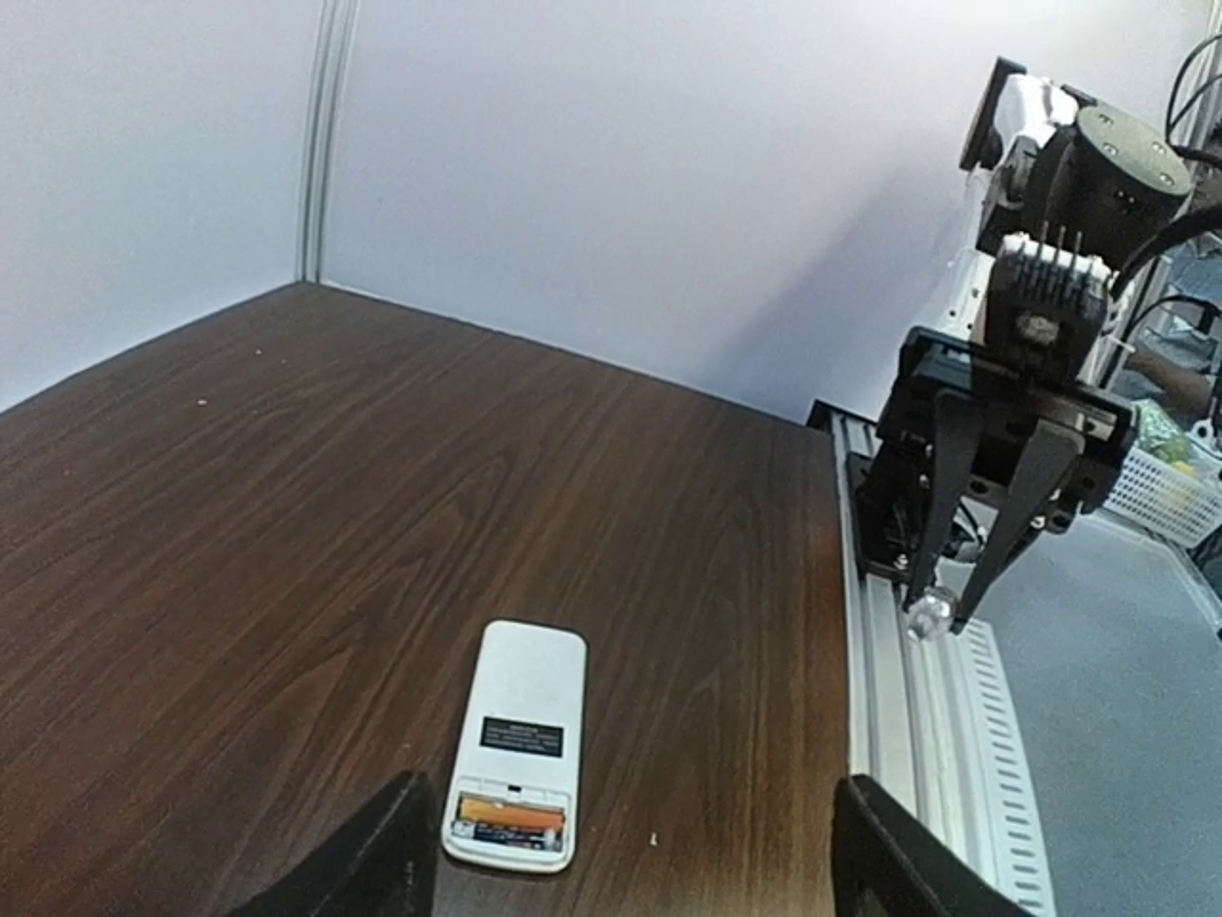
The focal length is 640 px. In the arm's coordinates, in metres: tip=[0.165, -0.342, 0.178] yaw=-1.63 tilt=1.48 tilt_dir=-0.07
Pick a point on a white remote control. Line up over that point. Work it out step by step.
White remote control: pixel (520, 723)
Spot straight below the gripper: below the picture
Offset right in the picture ≈ -0.022 m
Offset up in the picture ≈ 0.128 m
Picture right, in the arm's axes = (cos(yaw), sin(yaw)) = (cos(-1.63), sin(-1.63)) = (-0.059, -0.998)
Picture up, in the arm's axes = (-sin(yaw), cos(yaw)) = (0.998, -0.059)
Move = offset right · picture right + offset up · picture up = -0.022 · (-0.059, -0.998) + 0.128 · (0.998, -0.059) = (0.129, 0.014) m
Goal = tip + move = (0.165, -0.342) + (0.129, 0.014) = (0.294, -0.328) m
Length of the move = √(0.129² + 0.014²) = 0.130 m
Lined up to begin with (within 0.02 m)? 0.130 ≥ 0.02, so no
